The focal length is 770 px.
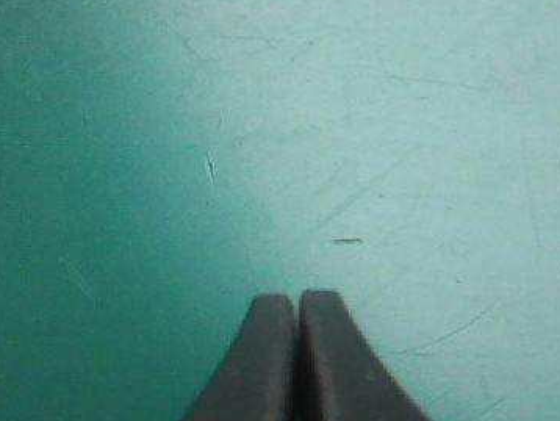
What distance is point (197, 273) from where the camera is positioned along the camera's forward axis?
0.816 feet

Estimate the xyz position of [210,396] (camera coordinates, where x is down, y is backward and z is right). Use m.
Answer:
(0.021, -0.088, -0.008)

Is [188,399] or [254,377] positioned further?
[188,399]

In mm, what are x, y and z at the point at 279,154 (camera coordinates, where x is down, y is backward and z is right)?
(-19, -255, 0)

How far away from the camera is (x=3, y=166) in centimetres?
25.8

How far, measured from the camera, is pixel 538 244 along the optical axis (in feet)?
0.807

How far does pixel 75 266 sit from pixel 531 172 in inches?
5.89

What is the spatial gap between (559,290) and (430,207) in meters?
0.046

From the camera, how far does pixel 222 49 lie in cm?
26.2

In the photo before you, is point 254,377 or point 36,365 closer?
point 254,377

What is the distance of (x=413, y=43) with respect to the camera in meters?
0.260

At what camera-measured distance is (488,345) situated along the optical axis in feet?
0.791

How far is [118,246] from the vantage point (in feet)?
0.825

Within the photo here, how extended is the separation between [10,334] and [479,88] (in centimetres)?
17.1

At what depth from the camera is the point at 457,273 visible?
24.5 centimetres

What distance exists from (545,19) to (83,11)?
0.159 meters

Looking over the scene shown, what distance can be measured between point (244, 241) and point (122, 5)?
94mm

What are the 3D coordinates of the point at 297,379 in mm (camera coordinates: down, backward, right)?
(21, -100, 2)

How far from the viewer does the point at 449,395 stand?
0.785 feet

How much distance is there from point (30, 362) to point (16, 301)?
20mm
